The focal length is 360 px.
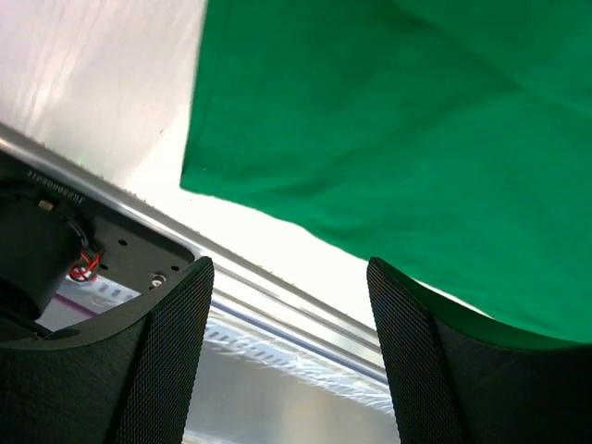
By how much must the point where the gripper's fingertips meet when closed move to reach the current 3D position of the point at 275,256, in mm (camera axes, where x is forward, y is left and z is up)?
(116, 13, -6)

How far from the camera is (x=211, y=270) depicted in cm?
15.2

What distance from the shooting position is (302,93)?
17.1 cm

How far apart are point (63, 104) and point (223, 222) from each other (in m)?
0.110

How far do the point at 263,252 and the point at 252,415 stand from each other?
1.240ft

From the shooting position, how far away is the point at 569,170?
0.621 feet

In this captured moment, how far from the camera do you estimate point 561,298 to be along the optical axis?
0.269m

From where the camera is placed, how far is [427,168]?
0.643 ft

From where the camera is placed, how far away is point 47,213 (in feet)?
0.732

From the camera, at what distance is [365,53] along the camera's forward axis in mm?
156

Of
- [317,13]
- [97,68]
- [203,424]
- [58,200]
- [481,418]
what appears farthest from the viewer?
[203,424]

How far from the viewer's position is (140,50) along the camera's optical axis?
16.4cm

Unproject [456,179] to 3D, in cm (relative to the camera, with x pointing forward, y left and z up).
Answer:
(20.0, -8.8, 2.4)

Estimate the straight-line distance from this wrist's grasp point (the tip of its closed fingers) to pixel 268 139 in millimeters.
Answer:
75

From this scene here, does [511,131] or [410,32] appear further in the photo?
[511,131]

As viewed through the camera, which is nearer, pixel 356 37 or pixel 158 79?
pixel 356 37

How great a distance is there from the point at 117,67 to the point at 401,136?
14.2 centimetres

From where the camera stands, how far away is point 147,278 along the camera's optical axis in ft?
0.937

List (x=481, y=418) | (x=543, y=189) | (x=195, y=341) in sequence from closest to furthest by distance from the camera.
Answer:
(x=481, y=418)
(x=195, y=341)
(x=543, y=189)

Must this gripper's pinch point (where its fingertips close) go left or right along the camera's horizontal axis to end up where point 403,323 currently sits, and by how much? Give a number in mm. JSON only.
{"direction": "right", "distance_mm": 34}

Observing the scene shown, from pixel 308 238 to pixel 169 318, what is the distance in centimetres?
15.7

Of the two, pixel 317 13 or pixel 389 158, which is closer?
pixel 317 13

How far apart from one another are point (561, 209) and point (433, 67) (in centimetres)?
12.3

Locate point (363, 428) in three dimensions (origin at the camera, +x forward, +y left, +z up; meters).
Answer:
(0.537, -0.099, -0.305)

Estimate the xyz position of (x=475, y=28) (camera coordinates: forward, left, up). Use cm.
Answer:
(14.4, -7.2, 7.9)

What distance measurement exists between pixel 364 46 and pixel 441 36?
3.1 centimetres

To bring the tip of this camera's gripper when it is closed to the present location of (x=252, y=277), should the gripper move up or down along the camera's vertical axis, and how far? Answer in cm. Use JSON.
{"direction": "down", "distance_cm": 2.4}
